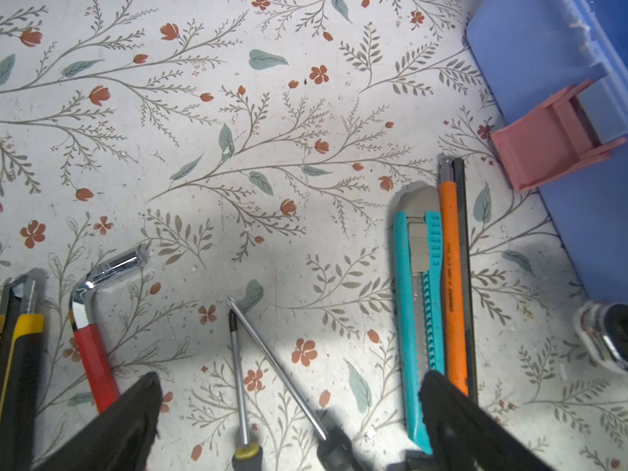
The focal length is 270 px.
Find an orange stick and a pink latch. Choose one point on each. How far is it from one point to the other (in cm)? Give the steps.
Orange stick: at (453, 322), depth ≈ 17.2 cm
Pink latch: at (548, 144), depth ≈ 18.2 cm
Offset in the image plane ≈ 13.2 cm
Depth offset = 18.2 − 17.2 = 1.0 cm
Straight-line distance = √(offset in the image plane² + depth offset²) = √(13.2² + 1.0²) = 13.2 cm
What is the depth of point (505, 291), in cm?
19.2
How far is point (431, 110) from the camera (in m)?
0.218
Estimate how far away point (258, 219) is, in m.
0.191
